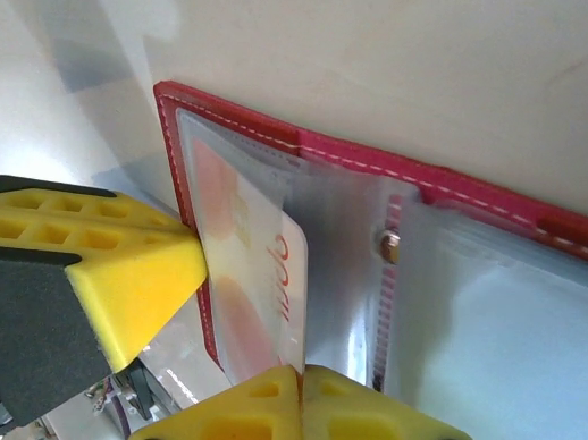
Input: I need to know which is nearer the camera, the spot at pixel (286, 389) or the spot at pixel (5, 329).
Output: the spot at pixel (286, 389)
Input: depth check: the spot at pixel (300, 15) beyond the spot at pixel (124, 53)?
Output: no
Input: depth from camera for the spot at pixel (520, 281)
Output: 2.5 inches
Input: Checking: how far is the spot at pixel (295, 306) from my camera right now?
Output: 3.5 inches
